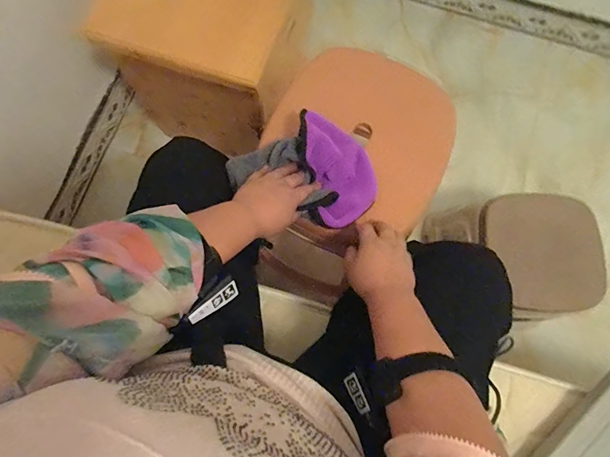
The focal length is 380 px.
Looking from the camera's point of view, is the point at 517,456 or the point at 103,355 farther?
the point at 517,456

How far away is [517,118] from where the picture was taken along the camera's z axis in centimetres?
115.4

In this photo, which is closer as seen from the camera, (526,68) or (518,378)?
(518,378)

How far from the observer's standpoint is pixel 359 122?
605 mm

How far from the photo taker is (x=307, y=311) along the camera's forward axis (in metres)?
0.564

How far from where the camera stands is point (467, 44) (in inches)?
47.25

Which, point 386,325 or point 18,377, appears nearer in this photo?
point 18,377

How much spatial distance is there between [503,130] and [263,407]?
115.5cm

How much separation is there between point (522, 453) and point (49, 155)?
1053 millimetres

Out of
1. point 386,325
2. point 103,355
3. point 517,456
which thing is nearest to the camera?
point 103,355

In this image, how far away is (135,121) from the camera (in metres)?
1.125

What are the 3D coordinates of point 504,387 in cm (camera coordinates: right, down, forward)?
(28.5, 22.7, 54.6)

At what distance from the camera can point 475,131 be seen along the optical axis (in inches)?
44.75

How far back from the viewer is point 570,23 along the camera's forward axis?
1161 mm

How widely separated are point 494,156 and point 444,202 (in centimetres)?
25.2

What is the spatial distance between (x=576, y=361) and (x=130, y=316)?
1134 mm

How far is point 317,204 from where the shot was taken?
1.725ft

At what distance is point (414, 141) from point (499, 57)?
2.658 ft

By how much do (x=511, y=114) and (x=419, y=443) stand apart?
114.5 centimetres

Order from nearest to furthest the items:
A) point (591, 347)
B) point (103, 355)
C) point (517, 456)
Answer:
point (103, 355), point (517, 456), point (591, 347)

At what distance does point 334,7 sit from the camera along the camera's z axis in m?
1.202

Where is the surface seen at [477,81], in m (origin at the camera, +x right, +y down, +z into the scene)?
(0.519, -0.442, 1.147)

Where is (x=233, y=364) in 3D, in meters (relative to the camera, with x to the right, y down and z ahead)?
(-0.062, 0.119, 0.335)
